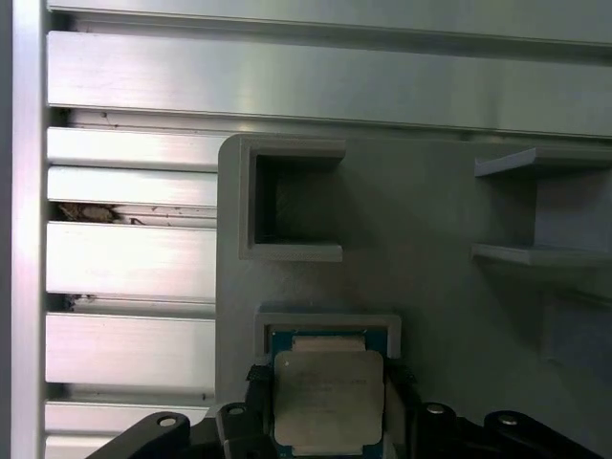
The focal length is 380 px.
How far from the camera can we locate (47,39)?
15.6 centimetres

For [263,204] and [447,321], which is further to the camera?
[447,321]

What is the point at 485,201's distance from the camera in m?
0.159

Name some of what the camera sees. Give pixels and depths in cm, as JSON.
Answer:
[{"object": "cpu", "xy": [328, 400], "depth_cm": 14.1}, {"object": "grey plastic tray", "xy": [430, 221], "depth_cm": 15.9}]

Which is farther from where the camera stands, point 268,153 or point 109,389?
point 109,389

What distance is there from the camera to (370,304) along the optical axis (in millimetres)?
160

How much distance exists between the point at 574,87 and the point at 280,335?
0.165m

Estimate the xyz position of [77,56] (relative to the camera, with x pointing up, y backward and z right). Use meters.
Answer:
(0.074, -0.156, -0.095)

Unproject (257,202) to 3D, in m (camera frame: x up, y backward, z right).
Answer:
(0.011, -0.126, -0.016)

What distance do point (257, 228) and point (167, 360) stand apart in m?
0.082

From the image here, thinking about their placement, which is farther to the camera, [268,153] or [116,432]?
[116,432]

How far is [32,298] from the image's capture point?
0.162 metres

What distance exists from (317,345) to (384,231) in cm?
5.4

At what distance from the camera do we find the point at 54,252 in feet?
0.528

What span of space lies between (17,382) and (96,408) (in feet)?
0.117

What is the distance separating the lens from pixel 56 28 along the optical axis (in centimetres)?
15.8

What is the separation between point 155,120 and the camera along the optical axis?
16.1cm

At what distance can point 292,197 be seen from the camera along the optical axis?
157 millimetres
